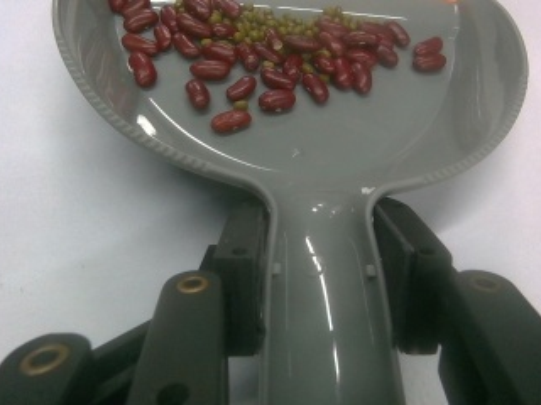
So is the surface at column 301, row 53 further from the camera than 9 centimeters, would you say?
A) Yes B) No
A
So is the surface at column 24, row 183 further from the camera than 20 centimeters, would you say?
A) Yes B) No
B
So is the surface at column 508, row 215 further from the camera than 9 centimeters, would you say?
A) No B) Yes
B
